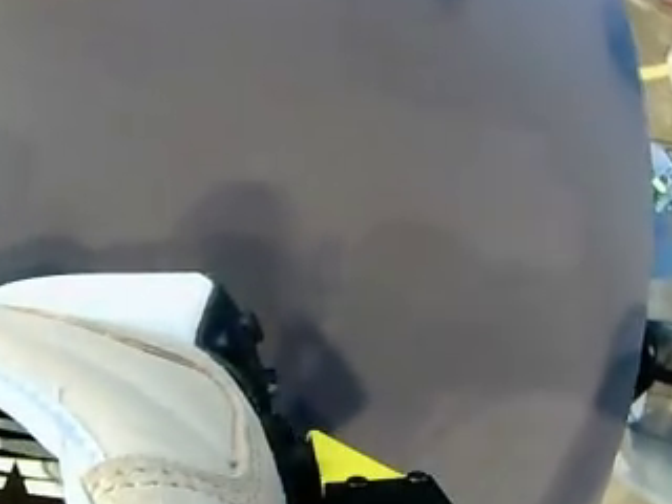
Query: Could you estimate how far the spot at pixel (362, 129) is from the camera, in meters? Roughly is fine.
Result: 0.39 meters.
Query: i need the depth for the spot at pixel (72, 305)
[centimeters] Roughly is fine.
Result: 10 centimeters.
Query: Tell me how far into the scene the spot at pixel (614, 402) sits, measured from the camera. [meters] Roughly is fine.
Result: 0.45 meters.
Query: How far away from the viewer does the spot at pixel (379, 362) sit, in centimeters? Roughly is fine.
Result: 39 centimeters.
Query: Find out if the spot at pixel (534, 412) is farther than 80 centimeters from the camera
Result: No.
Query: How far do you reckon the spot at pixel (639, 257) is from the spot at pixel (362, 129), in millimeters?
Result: 383 millimeters.
